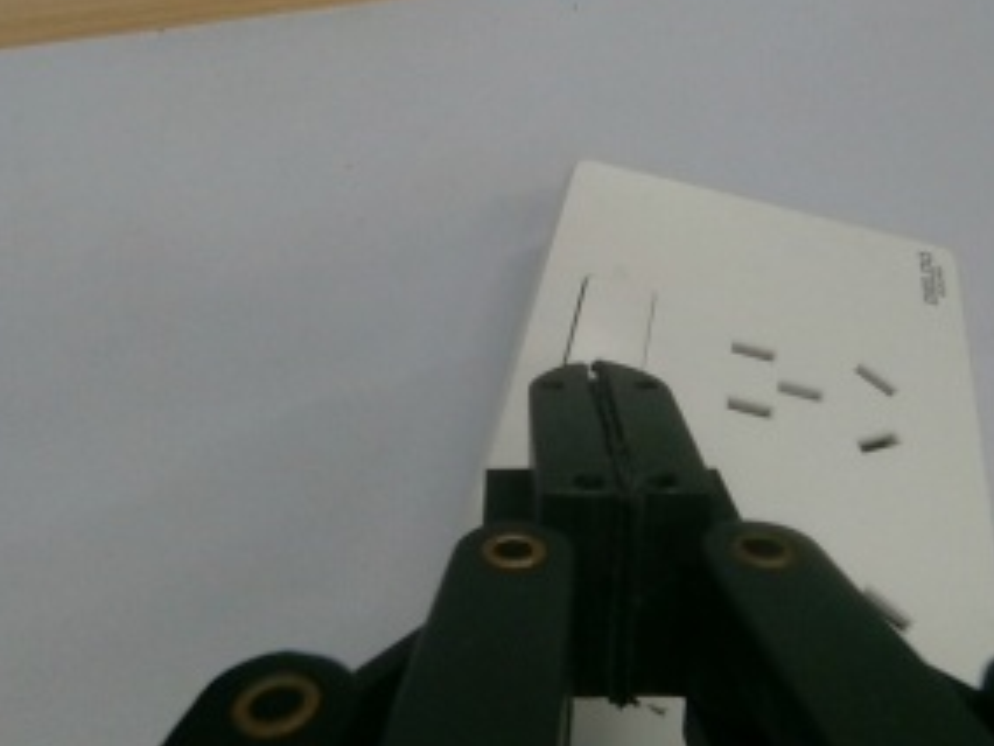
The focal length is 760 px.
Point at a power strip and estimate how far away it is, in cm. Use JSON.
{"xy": [785, 309], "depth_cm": 14.6}
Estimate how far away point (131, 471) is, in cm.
13.9
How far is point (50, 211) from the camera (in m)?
0.17
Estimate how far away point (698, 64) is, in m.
0.23
